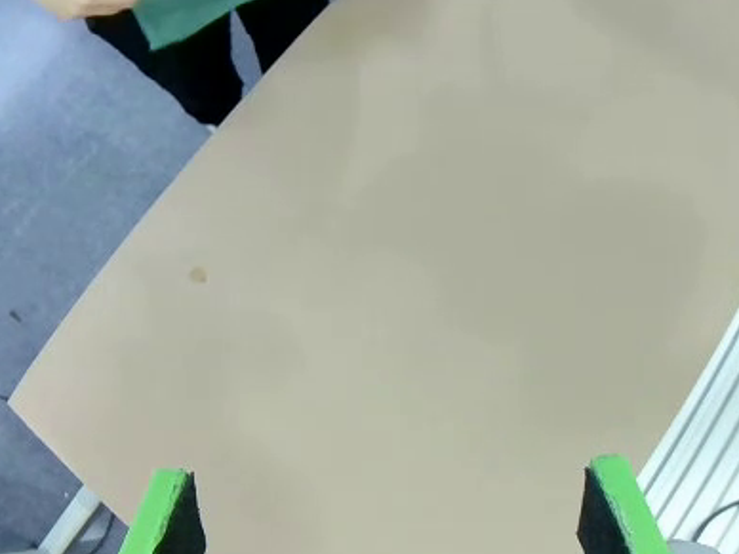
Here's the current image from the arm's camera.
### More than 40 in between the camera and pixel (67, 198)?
Yep

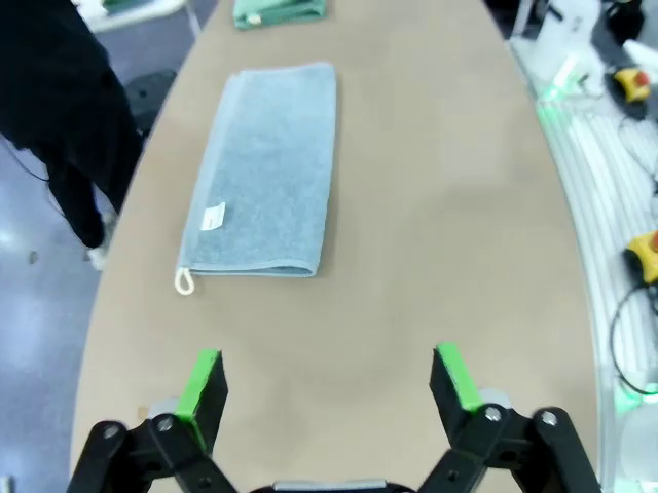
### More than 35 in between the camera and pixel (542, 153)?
Nope

